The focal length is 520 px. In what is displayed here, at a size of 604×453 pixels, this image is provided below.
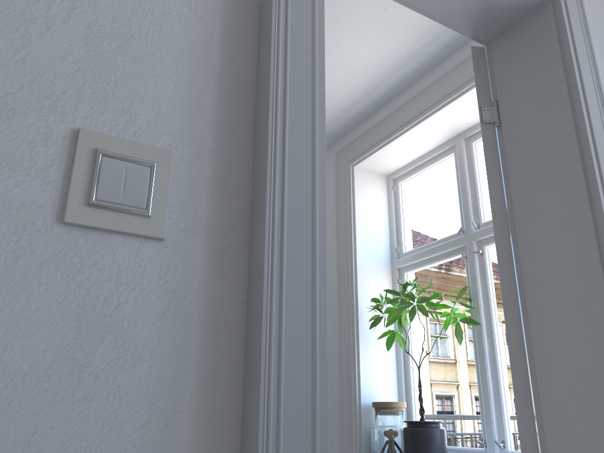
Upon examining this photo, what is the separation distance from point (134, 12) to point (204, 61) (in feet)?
0.39

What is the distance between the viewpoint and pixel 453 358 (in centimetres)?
301

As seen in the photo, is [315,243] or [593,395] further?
[593,395]

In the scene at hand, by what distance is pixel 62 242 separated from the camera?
62 cm

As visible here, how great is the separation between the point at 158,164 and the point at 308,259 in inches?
9.5

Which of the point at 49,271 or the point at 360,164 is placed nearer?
the point at 49,271

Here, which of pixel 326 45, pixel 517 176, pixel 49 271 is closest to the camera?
pixel 49 271

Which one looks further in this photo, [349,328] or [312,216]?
[349,328]

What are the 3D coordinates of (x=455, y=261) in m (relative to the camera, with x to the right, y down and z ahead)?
(0.92, 0.18, 3.14)

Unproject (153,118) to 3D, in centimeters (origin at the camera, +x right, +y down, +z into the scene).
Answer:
(-21, -16, 73)

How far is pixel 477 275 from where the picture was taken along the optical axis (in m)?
2.91

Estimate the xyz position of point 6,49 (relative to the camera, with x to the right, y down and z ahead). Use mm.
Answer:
(-366, -224, 649)

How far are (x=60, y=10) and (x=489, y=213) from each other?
8.77 feet

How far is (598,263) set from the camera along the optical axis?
1.17m

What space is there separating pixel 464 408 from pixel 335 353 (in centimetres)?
88

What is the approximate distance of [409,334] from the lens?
336 cm

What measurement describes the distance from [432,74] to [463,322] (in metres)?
1.44

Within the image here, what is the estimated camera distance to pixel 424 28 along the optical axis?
9.03ft

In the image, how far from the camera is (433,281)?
3.26 metres

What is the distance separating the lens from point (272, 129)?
30.0 inches

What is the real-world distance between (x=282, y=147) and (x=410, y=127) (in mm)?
2552

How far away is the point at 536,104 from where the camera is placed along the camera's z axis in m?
1.39

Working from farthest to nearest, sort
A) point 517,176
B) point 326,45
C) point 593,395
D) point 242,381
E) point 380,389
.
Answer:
point 380,389 → point 326,45 → point 517,176 → point 593,395 → point 242,381
